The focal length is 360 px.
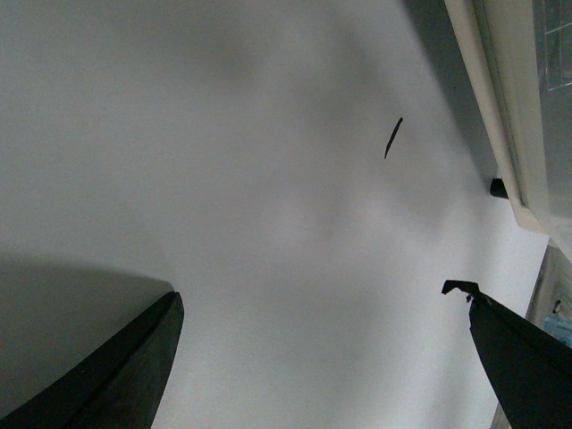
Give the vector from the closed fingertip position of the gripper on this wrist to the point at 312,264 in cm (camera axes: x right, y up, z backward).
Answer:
(0.2, 0.3, -4.4)

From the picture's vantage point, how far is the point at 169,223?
9.6cm

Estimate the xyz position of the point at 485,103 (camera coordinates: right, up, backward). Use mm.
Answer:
(97, 56, -171)

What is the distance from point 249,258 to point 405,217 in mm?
119

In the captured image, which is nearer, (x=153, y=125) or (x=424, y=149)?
(x=153, y=125)

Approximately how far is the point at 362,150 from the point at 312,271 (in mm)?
57

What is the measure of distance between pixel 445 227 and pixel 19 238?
0.253 m

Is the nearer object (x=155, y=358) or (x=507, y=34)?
(x=155, y=358)

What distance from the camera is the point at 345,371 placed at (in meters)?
0.184

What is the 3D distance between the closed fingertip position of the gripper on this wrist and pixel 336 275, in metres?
0.062

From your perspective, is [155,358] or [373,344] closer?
[155,358]

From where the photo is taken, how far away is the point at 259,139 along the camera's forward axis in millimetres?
113

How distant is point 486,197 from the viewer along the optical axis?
32.2 cm

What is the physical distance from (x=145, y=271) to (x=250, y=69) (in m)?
0.065

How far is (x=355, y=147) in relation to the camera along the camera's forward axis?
152 mm

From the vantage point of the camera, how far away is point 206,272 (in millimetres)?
107

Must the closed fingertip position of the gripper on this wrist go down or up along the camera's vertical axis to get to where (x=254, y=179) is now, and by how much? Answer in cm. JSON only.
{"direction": "up", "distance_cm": 3.4}

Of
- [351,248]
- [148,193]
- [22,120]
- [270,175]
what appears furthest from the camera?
[351,248]

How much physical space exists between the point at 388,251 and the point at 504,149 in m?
0.094

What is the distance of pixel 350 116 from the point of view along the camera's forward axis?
0.479ft

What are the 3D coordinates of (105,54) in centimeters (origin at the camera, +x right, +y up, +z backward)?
(-3.9, 3.6, -7.8)

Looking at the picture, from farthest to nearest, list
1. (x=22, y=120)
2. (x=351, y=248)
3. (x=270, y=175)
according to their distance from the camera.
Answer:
(x=351, y=248) > (x=270, y=175) > (x=22, y=120)

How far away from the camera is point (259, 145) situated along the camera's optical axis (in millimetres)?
114

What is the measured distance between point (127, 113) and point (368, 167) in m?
0.110

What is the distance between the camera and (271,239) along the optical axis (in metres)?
0.126

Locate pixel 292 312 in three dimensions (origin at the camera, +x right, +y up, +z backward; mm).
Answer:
(3, -37, -142)

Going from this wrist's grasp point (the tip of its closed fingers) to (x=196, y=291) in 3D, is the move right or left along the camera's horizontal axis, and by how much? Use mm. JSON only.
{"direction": "left", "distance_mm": 36}
